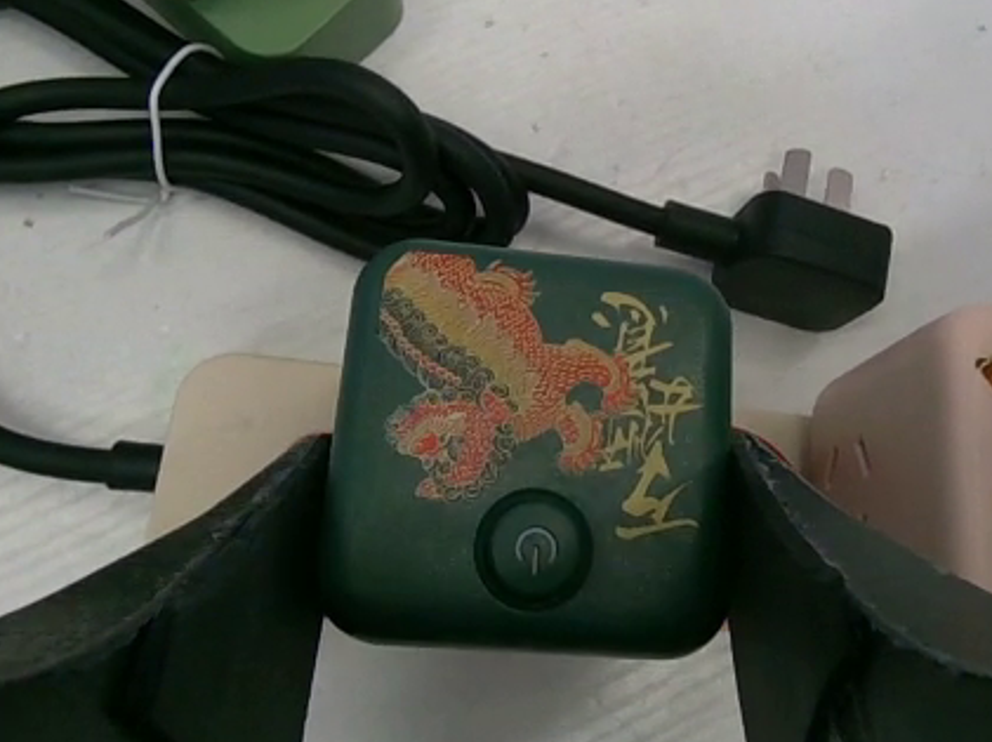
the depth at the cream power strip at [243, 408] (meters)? 0.193 meters.
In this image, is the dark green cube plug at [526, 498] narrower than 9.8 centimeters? Yep.
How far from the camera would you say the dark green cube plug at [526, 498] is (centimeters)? 12.0 centimeters.
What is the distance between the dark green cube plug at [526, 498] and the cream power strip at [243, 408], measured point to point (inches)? 3.8 inches.
